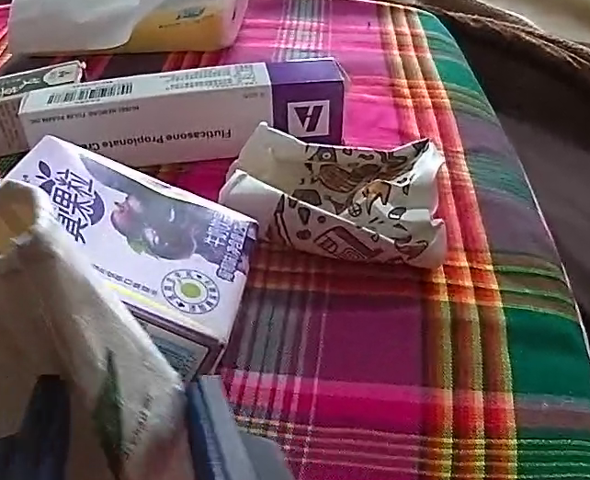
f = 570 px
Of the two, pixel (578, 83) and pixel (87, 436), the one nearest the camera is pixel (87, 436).
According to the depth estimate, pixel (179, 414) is 10.6 cm from the camera.
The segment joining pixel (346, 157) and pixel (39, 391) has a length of 13.2 cm.
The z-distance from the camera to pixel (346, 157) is 19.5 cm.
